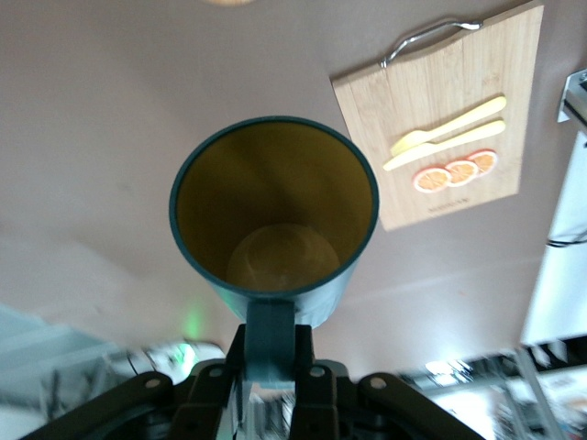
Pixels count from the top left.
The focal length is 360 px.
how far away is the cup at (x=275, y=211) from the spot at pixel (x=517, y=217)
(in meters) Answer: 0.672 meters
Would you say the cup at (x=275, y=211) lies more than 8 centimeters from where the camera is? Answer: yep
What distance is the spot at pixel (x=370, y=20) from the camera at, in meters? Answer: 0.394 meters
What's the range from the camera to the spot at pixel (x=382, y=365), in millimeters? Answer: 1413 millimeters
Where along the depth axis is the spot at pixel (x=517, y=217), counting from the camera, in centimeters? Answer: 70.5 centimeters
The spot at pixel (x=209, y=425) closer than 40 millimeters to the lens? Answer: nope
